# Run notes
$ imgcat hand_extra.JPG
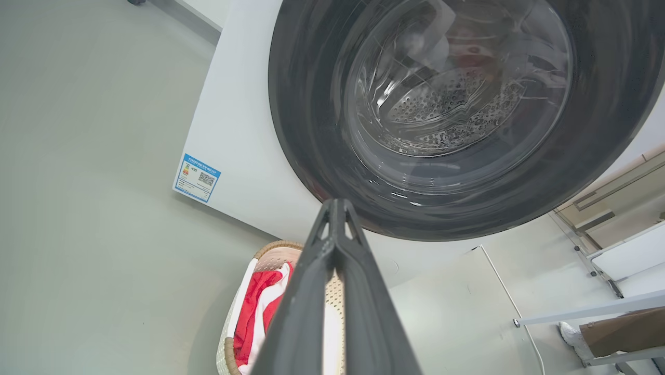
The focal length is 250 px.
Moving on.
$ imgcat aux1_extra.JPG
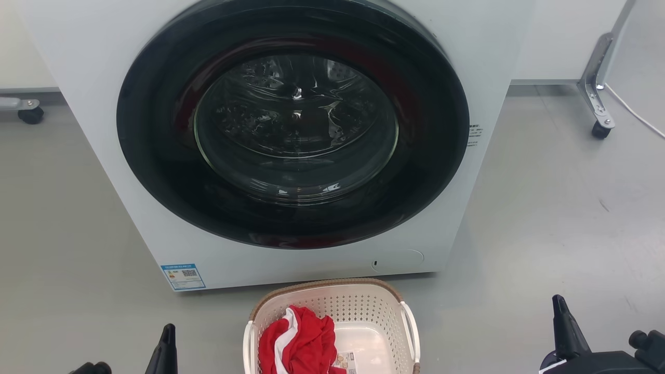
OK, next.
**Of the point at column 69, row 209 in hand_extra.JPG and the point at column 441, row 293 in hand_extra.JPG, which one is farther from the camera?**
point at column 441, row 293 in hand_extra.JPG

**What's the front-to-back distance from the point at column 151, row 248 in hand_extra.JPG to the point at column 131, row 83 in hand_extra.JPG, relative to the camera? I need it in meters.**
0.146

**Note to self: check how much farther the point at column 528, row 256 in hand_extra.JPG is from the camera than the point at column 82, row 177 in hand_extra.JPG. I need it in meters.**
1.423

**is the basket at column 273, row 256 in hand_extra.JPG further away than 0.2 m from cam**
Yes.

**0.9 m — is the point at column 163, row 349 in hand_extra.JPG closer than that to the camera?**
Yes.

